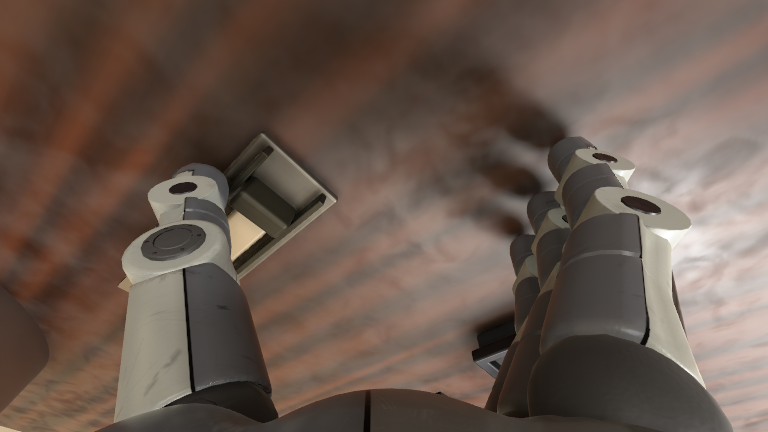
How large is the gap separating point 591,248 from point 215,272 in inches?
4.07

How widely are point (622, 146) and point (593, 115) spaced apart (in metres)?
0.027

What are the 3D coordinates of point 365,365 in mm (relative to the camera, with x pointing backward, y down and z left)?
(-285, 149, 18)

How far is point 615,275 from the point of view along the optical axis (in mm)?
57

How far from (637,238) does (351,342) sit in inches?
9.57

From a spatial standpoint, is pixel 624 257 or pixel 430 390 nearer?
pixel 624 257

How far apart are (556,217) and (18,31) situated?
0.860 feet

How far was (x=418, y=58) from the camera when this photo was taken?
5.24 inches

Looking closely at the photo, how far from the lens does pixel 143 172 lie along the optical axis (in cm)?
17.1

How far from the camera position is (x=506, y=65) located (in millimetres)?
134

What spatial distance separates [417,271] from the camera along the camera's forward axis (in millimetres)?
210

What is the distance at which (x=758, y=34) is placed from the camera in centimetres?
12.4

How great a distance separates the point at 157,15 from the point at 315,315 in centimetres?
21.2

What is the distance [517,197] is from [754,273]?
0.189m

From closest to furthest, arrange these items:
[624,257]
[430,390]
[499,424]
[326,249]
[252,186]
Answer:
[499,424]
[624,257]
[252,186]
[326,249]
[430,390]

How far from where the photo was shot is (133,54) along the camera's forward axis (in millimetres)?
136

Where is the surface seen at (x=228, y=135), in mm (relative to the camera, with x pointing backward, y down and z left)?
(-157, -44, 85)

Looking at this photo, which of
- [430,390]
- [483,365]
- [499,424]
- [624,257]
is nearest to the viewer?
[499,424]

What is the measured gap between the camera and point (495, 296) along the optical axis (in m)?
0.223

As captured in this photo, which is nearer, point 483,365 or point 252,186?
point 252,186

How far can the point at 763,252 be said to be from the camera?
191 millimetres

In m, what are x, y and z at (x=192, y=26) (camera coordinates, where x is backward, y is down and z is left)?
(-0.129, -0.085, 0.086)

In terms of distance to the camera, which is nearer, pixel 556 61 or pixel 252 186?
pixel 556 61
